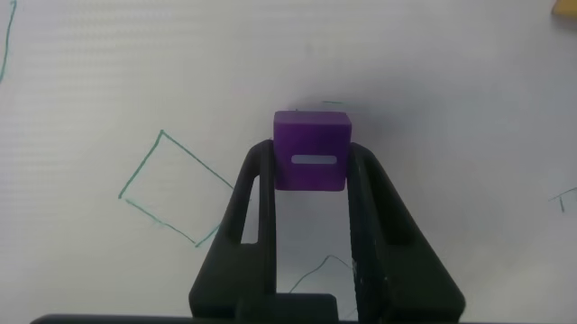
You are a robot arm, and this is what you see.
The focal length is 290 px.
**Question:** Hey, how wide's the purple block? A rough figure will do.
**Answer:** 3 cm.

